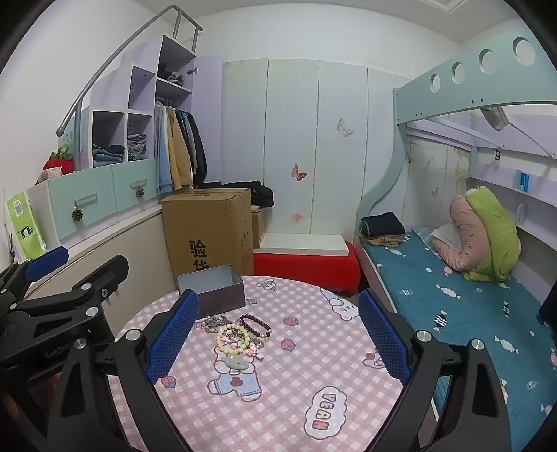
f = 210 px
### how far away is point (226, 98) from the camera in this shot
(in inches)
Roughly 57.0in from the viewpoint.

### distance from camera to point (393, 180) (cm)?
Roughly 152.6cm from the viewpoint.

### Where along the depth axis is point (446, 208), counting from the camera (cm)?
About 154.4cm.

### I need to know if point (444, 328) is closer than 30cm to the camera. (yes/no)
no

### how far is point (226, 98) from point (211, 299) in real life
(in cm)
Close to 161.5cm.

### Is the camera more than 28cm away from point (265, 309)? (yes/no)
yes

